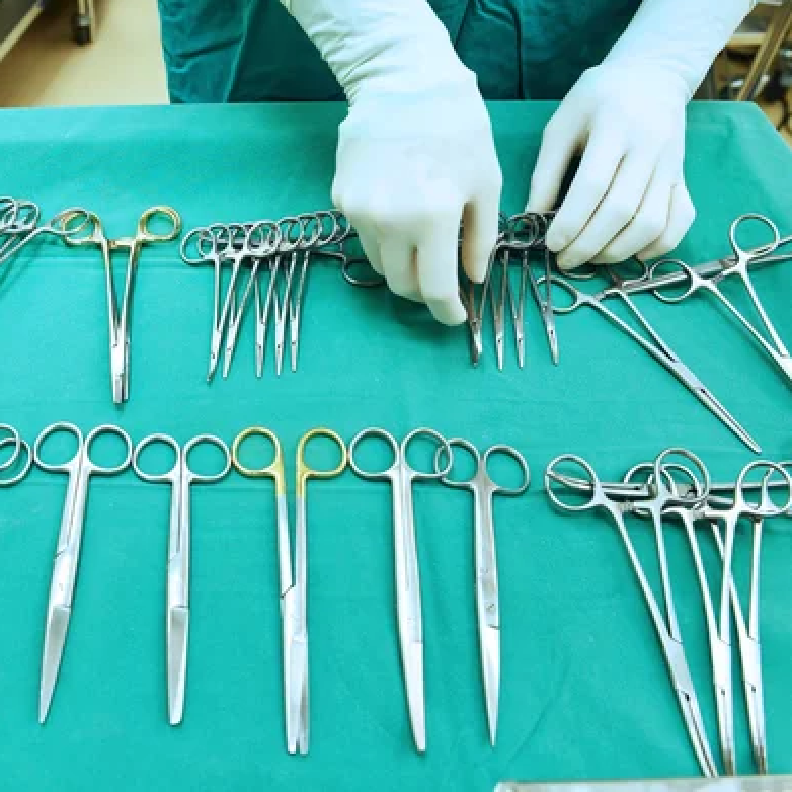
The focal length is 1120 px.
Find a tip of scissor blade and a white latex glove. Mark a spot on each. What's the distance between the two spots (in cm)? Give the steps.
Tip of scissor blade: pixel (177, 661), depth ≈ 52.9 cm
White latex glove: pixel (641, 116), depth ≈ 67.4 cm
Difference in the image plane ≈ 39.1 cm
Depth difference = 67.4 − 52.9 = 14.5 cm
Total distance = √(difference in the image plane² + depth difference²) = √(39.1² + 14.5²) = 41.7 cm
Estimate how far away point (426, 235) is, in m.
0.616
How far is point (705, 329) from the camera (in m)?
0.669
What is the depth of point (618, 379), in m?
0.643
